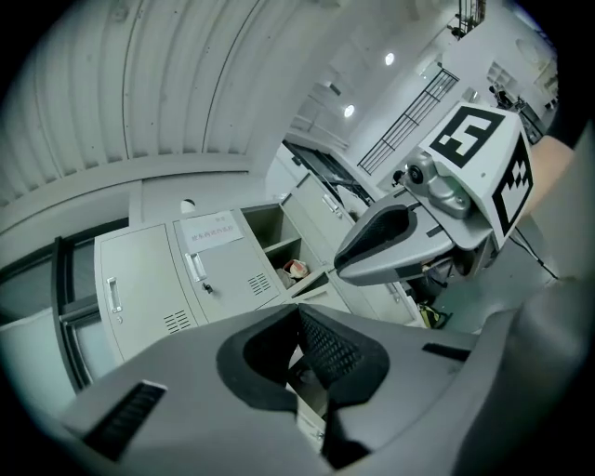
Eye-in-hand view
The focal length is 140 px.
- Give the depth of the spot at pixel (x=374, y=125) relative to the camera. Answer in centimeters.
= 469.1
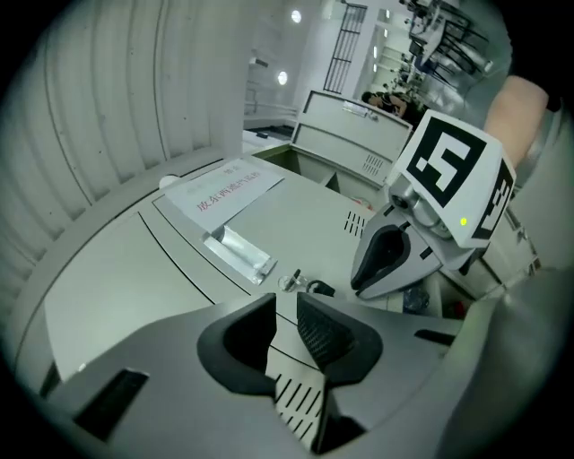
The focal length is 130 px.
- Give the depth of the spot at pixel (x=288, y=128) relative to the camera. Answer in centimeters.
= 471.3
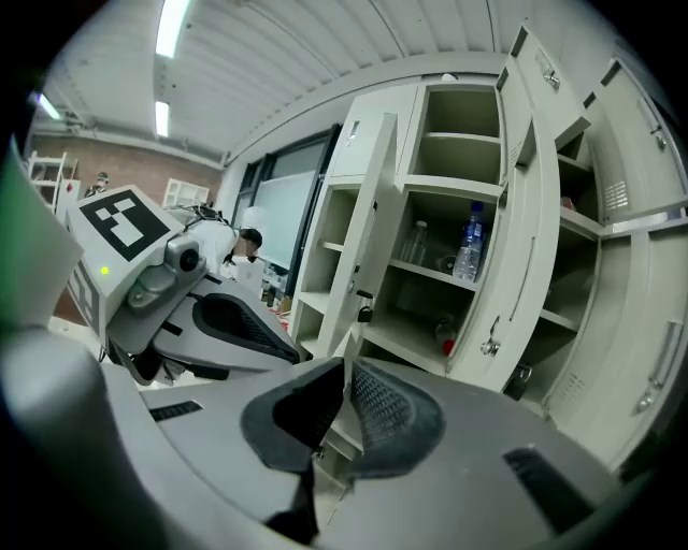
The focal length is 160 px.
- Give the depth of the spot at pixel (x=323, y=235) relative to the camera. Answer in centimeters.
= 63.8
